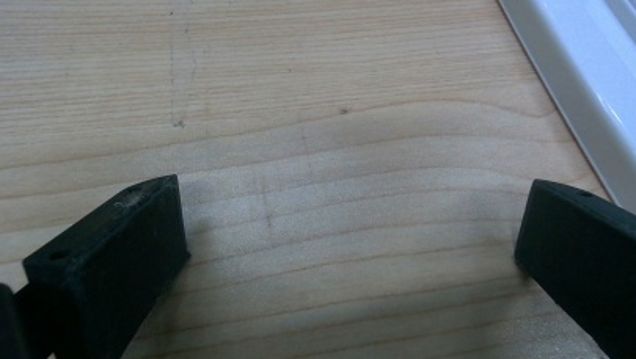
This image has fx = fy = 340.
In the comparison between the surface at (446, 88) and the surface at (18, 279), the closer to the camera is the surface at (18, 279).
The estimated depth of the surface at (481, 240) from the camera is 9.7 cm.
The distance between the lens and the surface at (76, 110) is 11.6 cm.
